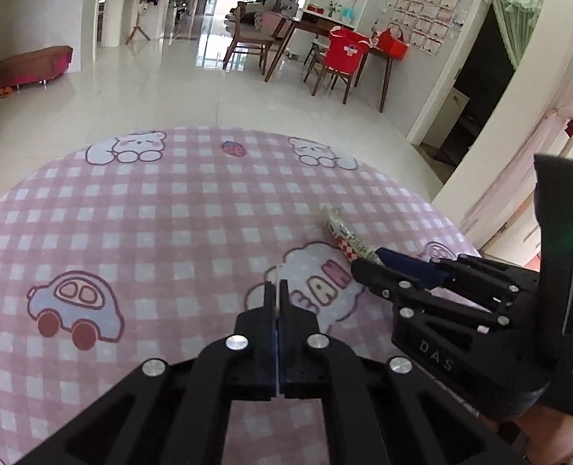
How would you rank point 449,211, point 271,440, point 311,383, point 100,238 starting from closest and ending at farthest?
point 311,383
point 271,440
point 100,238
point 449,211

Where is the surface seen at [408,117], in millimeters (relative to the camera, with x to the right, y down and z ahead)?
(1292, -1196, 2396)

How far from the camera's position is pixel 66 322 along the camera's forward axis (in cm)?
10.2

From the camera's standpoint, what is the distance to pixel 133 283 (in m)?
0.131

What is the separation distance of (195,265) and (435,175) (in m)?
2.531

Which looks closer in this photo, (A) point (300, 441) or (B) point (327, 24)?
(A) point (300, 441)

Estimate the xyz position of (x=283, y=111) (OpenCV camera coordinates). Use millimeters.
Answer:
(-17, -974, 1989)

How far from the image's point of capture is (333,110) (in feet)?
7.628

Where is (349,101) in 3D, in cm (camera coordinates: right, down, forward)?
(72.1, -147.2, 268.3)

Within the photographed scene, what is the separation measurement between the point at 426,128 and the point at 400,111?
35.2 centimetres

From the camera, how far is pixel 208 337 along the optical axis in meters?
0.127

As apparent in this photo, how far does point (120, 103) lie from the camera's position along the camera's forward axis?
148.6cm

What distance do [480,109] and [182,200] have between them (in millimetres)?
3114

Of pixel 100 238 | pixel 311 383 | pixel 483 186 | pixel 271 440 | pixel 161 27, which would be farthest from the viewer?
pixel 161 27

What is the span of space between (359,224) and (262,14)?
455.3 cm

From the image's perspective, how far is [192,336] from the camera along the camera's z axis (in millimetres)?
124

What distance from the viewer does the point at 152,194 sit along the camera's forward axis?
173 mm

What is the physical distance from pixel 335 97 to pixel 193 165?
286.8 cm

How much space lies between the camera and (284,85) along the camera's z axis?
242.8 cm

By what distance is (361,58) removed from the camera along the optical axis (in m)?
2.098

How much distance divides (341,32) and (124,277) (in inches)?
102.94

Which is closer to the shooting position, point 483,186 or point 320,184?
point 320,184

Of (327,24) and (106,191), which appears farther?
(327,24)
